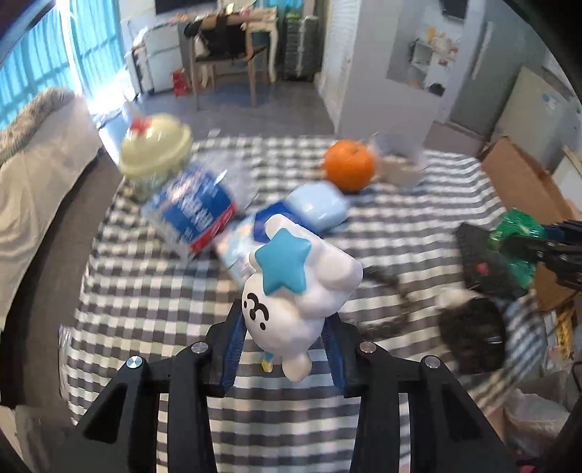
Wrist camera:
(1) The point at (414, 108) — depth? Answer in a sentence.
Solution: The z-distance from the camera to the point at (414, 108) is 94.7 centimetres.
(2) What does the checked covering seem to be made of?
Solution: It seems to be made of woven fabric.
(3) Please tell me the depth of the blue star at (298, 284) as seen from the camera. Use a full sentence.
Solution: The camera's distance to the blue star at (298, 284) comes out to 8.1 centimetres.
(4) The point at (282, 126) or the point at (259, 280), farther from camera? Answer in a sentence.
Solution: Of the point at (282, 126) and the point at (259, 280), the one farther from the camera is the point at (282, 126).
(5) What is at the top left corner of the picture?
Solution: A blue curtain
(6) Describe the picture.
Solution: A black robot gripper holds a white toy with a blue star over a table with a black and white checked cloth and assorted objects, while another gripper at the right holds something green.
